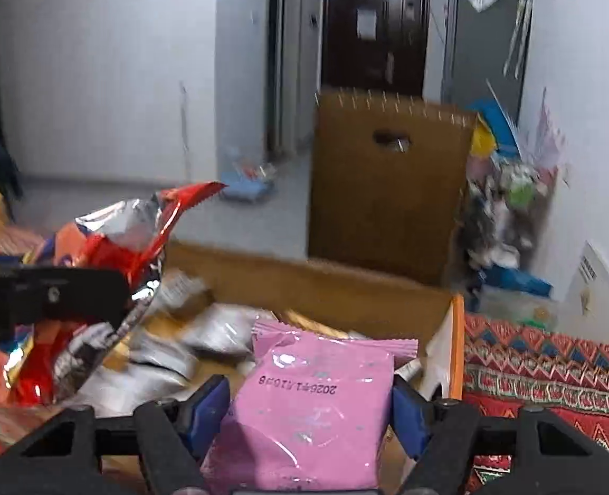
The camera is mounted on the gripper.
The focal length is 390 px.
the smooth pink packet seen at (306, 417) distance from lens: 5 inches
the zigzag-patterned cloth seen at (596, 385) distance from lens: 12 inches
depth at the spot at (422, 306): 12 inches
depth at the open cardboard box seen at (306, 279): 14 inches
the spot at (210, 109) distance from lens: 99 inches
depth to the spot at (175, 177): 111 inches
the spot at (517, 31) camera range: 81 inches
